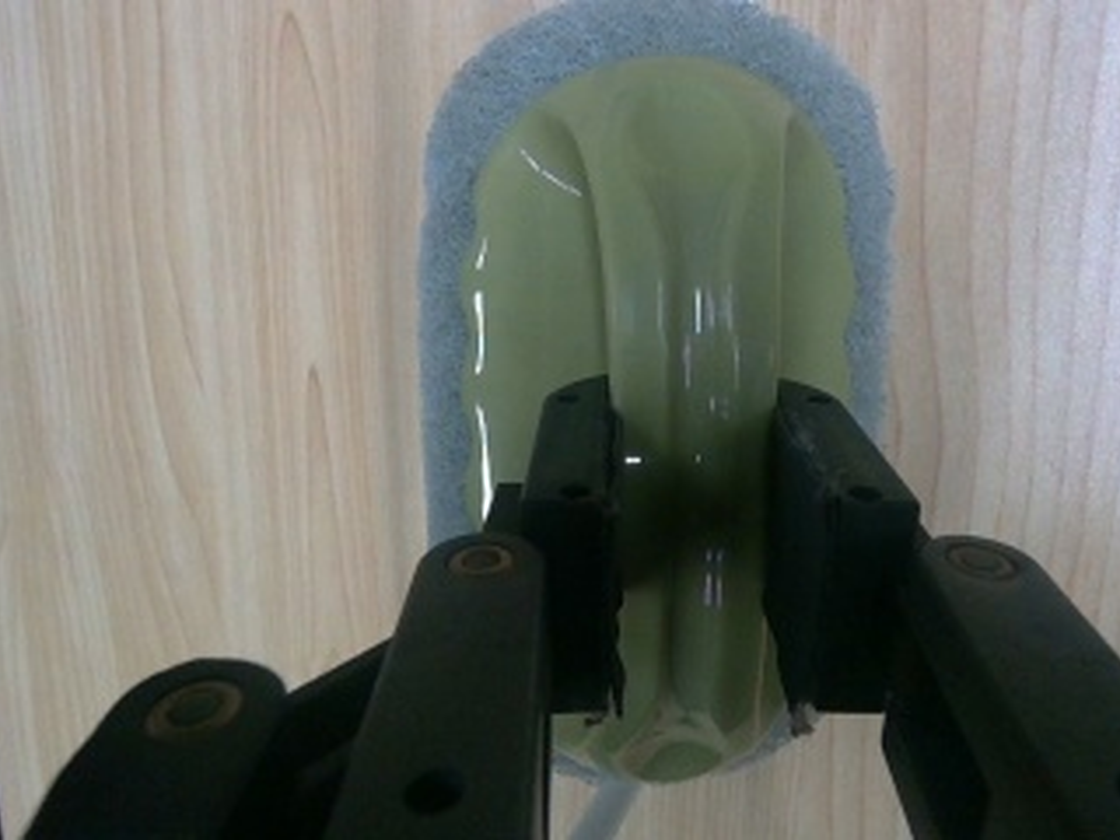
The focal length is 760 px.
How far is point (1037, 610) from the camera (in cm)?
6.5
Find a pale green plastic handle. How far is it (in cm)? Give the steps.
Position in the image: (659, 271)
Edges: (658, 61), (658, 778)
Span in pixels = 778 − 61 = 717 px
True span ≈ 9.7 cm
Depth = focal length × true span ÷ span in pixels = 760 × 9.7 ÷ 717 = 10.3 cm
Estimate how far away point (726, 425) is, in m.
0.096
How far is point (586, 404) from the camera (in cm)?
9.8
